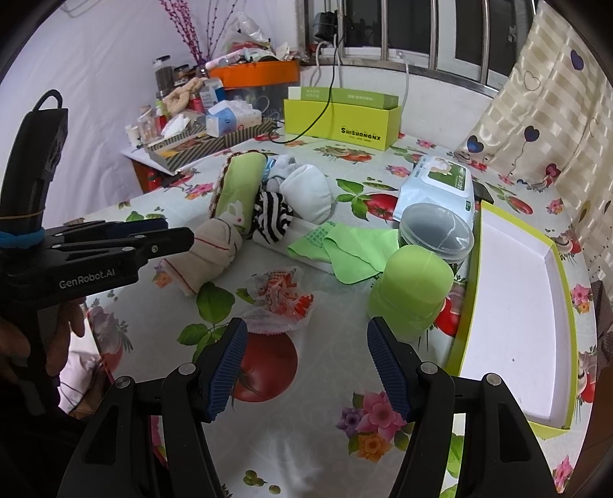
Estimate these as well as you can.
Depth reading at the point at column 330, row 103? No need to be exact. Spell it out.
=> forty-four centimetres
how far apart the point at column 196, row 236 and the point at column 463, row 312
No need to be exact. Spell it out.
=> twenty-five centimetres
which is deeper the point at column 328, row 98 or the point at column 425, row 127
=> the point at column 425, row 127
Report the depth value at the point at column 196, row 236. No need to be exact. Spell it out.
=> twenty centimetres
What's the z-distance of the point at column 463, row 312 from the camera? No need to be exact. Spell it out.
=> seventeen centimetres
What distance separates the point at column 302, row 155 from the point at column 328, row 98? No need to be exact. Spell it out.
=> seventeen centimetres
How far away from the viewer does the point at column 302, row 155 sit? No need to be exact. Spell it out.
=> forty-three centimetres
